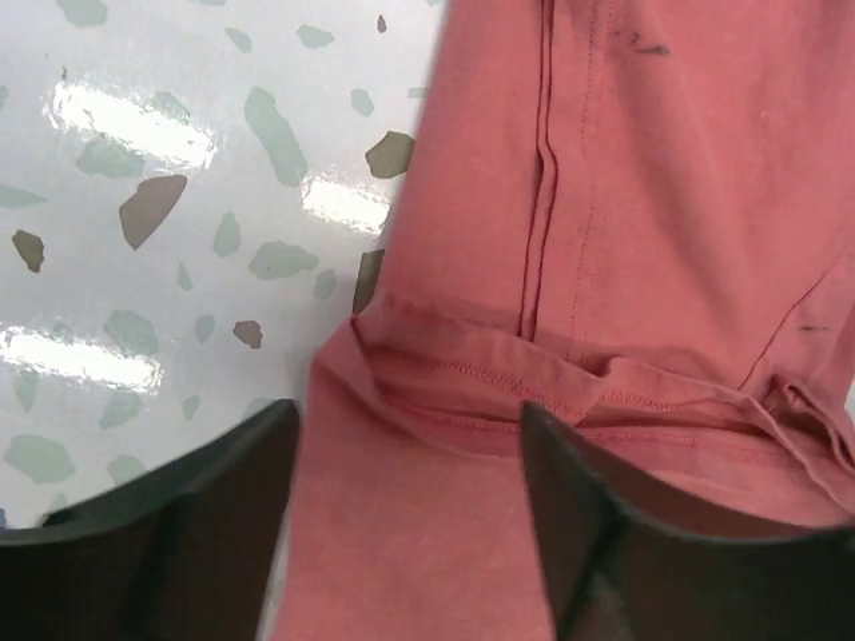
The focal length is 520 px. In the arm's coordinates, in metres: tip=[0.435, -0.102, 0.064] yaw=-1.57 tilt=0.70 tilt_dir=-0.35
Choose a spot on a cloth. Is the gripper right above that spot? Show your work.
Cloth: pixel (621, 247)
Where the gripper would land: (378, 371)
Offset right in the picture ≈ 0.105 m
Offset up in the picture ≈ 0.044 m
Picture right, in the arm's axes = (cos(yaw), sin(yaw)) = (cos(-1.57), sin(-1.57)) = (0.001, -1.000)
Picture up, in the arm's axes = (-sin(yaw), cos(yaw)) = (1.000, 0.001)
Move = offset right · picture right + offset up · picture up = 0.105 · (0.001, -1.000) + 0.044 · (1.000, 0.001) = (0.044, -0.105) m
New position = tip + move = (0.435, -0.102) + (0.044, -0.105) = (0.479, -0.207) m
Length of the move = √(0.044² + (-0.105)²) = 0.114 m
Lined up (within 0.02 m)? 0.114 ≥ 0.02, so no
